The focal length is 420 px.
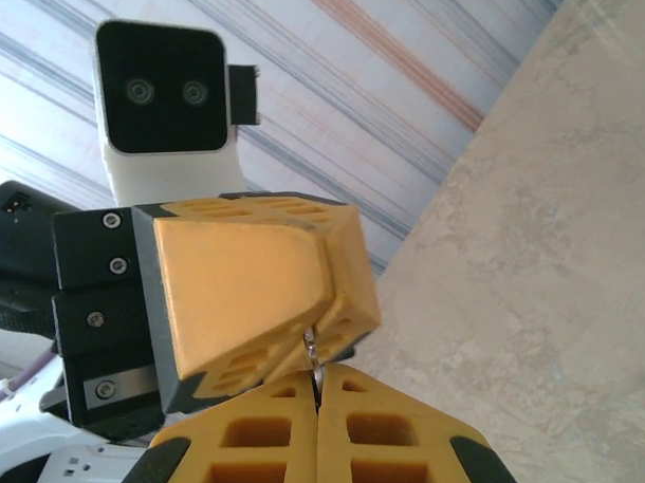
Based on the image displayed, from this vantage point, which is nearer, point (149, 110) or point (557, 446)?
point (149, 110)

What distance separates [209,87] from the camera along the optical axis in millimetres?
147

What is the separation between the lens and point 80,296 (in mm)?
127

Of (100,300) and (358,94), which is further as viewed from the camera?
(358,94)

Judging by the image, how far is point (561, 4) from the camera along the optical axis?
2.046 feet

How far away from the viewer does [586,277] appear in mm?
388

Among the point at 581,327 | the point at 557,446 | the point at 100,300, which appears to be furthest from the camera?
the point at 581,327

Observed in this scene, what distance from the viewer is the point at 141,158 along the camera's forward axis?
0.462ft

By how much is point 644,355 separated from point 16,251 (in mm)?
415

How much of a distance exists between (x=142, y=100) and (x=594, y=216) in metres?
0.43

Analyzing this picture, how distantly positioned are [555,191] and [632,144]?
82 mm

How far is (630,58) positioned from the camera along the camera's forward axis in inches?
18.34

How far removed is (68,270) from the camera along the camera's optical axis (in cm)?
12.4

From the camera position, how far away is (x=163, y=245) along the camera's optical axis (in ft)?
0.29

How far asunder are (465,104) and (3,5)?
2.191ft

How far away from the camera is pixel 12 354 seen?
67.2 centimetres

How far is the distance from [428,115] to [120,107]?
24.87 inches

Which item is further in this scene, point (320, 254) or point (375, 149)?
point (375, 149)

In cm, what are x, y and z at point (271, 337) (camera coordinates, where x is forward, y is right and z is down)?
(8.1, -1.0, 1.9)

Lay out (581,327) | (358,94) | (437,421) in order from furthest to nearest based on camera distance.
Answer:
(358,94)
(581,327)
(437,421)

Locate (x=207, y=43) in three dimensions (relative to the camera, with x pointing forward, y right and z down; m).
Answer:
(0.144, -0.040, -0.069)

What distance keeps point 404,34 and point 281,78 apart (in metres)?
0.20

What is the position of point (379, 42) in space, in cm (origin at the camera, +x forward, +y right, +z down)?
(63.5, 8.7, -30.5)
